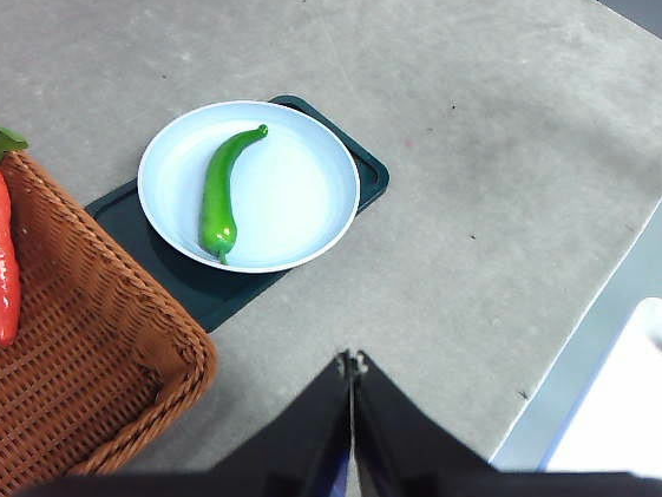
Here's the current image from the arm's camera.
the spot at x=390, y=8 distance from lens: 74.0 centimeters
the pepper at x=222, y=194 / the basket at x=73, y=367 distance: 18.9 centimeters
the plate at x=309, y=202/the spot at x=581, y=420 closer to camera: the spot at x=581, y=420
